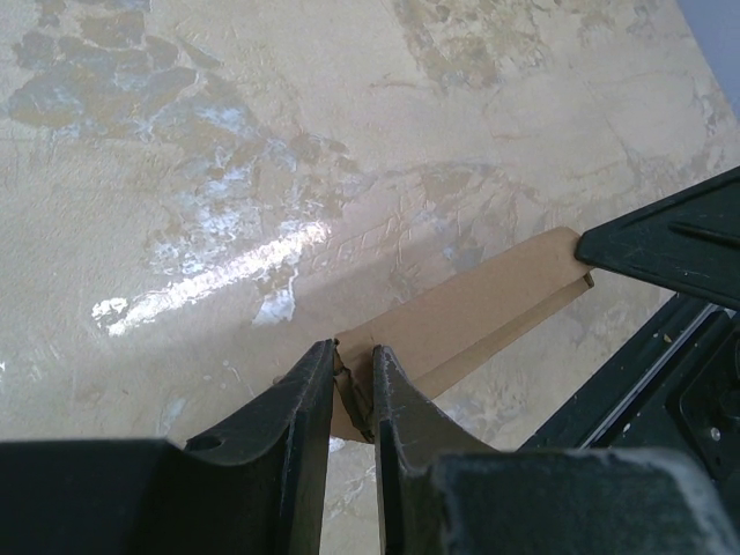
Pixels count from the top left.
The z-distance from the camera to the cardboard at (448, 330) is 162 mm.
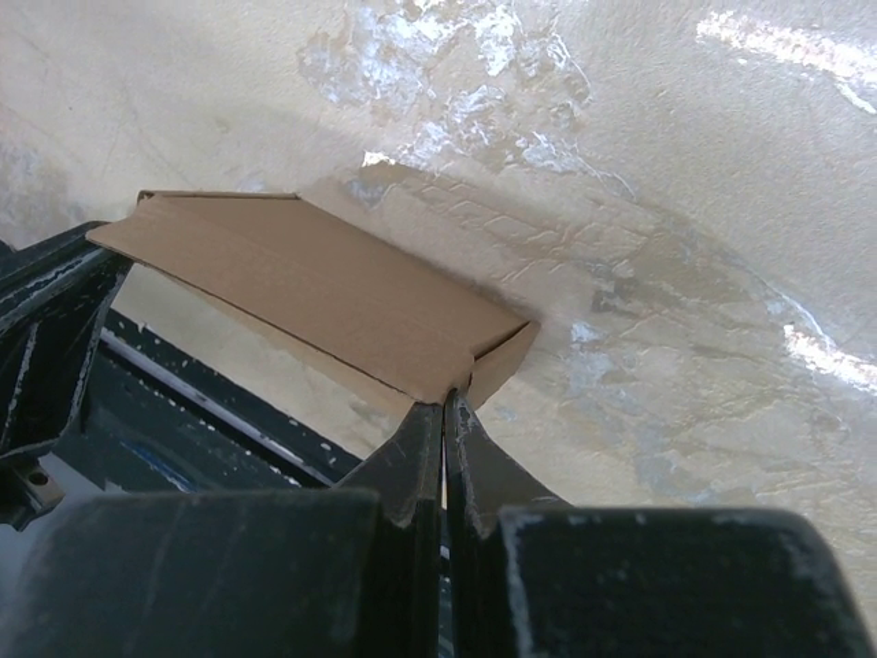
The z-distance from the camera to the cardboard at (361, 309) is 157 mm.
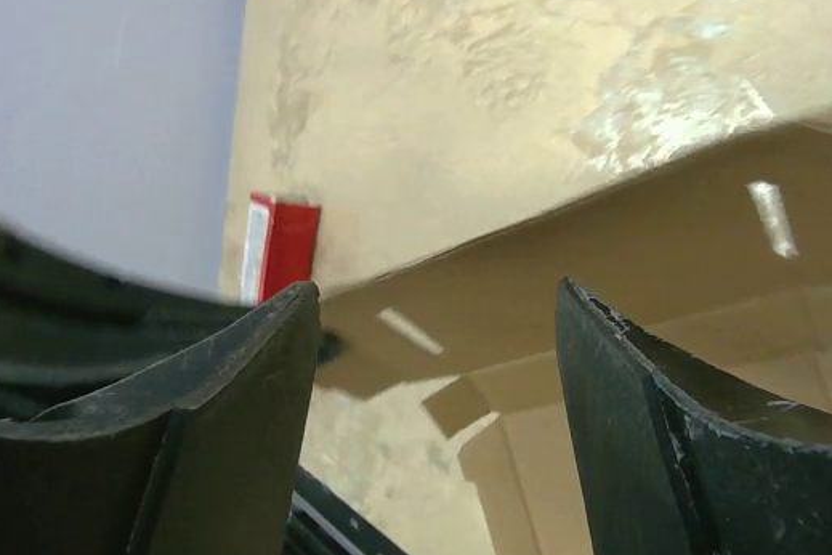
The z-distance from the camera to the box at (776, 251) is 192 mm.
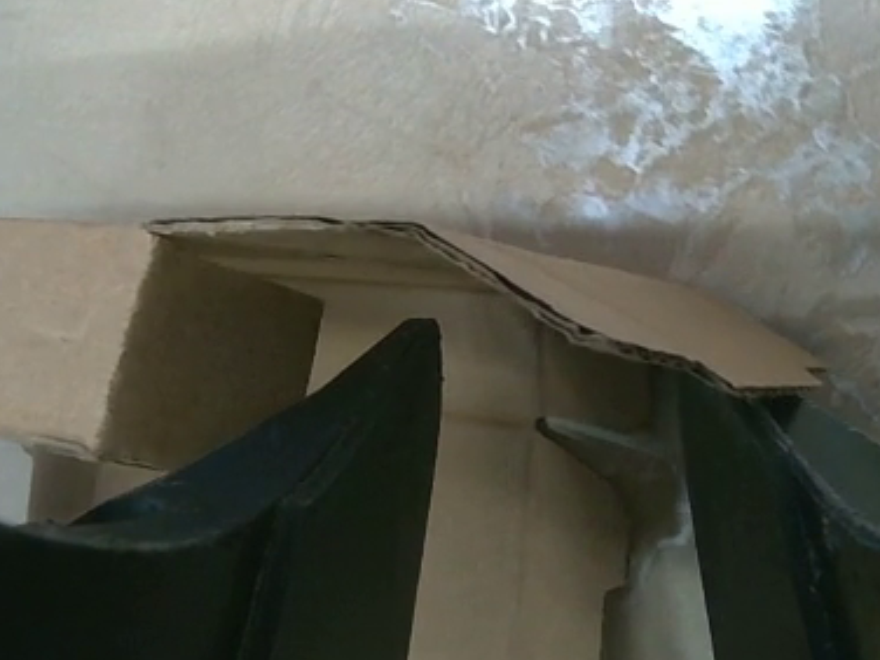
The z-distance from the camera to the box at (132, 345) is 119 mm.
